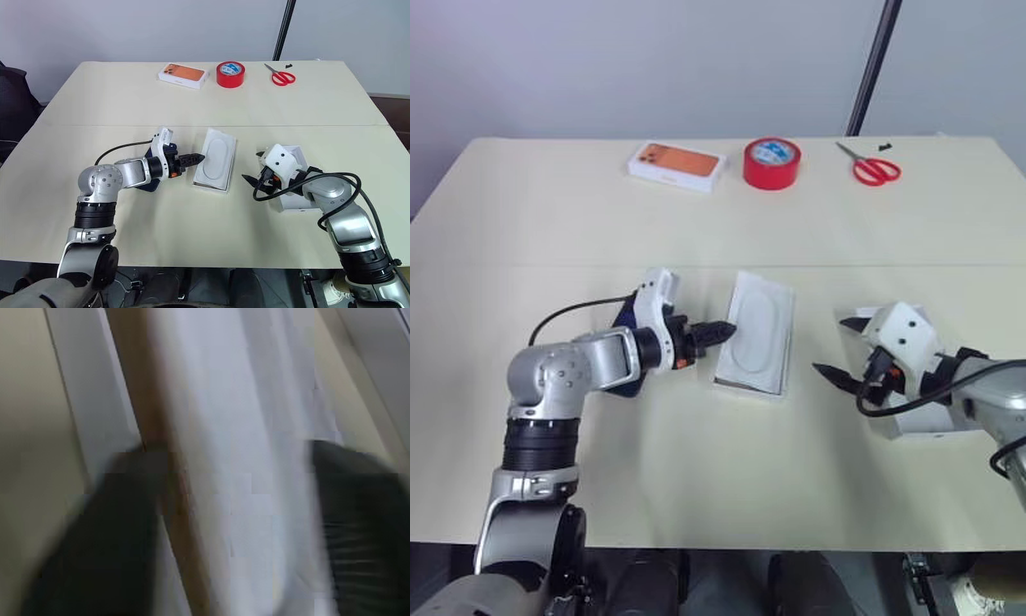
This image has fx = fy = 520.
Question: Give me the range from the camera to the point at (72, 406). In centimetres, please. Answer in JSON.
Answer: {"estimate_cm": 13.6}

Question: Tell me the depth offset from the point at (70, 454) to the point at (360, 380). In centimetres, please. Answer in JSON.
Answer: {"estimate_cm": 15.6}

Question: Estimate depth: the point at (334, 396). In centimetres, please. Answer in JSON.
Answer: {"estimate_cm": 26.6}

